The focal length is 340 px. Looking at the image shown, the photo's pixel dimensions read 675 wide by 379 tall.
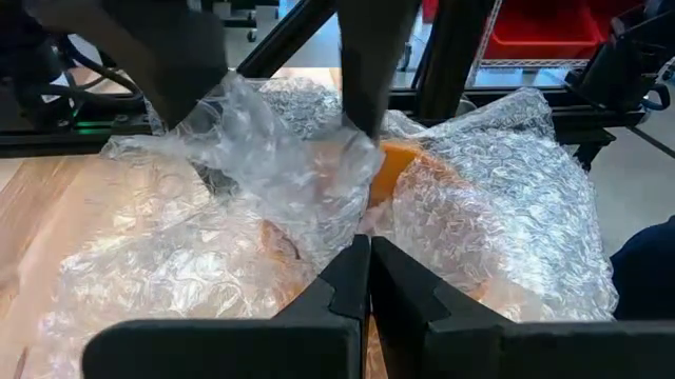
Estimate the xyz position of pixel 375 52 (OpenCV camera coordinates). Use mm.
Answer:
(10, -41, 99)

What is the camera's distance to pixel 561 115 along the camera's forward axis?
1.208 ft

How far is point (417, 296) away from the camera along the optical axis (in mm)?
67

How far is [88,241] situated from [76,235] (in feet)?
0.037

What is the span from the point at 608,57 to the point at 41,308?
0.514m

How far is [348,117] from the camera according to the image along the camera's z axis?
11.3 centimetres

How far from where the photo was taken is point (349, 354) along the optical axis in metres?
0.035

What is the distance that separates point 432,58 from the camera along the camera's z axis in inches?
11.13

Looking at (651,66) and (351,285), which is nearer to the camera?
(351,285)

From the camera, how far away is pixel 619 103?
36.5cm

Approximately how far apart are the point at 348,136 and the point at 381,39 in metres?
0.031

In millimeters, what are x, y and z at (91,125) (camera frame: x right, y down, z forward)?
(-208, -56, 282)

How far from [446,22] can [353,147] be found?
200mm

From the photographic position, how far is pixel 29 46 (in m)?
0.248

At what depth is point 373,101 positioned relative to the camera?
4.27 inches

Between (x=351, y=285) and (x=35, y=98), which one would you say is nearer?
(x=351, y=285)

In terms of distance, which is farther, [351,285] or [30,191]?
[30,191]

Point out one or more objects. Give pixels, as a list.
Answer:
- bubble wrap (476, 211)
- orange mug (396, 167)
